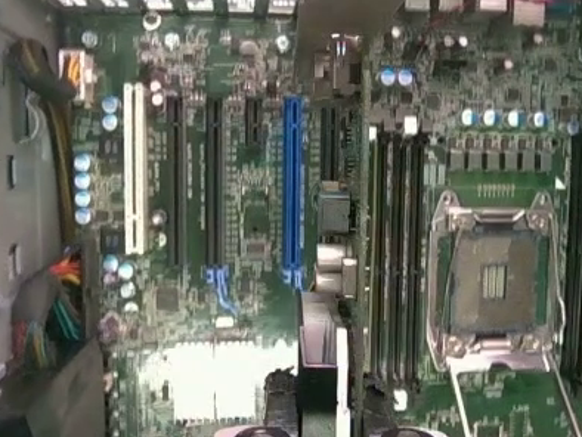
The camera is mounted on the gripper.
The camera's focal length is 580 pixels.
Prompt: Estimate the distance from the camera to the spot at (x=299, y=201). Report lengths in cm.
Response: Roughly 31.0 centimeters.

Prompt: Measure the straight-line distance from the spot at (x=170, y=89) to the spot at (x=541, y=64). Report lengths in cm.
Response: Roughly 20.5 centimeters.

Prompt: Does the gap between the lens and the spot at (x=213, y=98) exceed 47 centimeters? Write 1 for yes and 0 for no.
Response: 0

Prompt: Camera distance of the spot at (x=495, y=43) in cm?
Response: Roughly 31.8 centimeters.

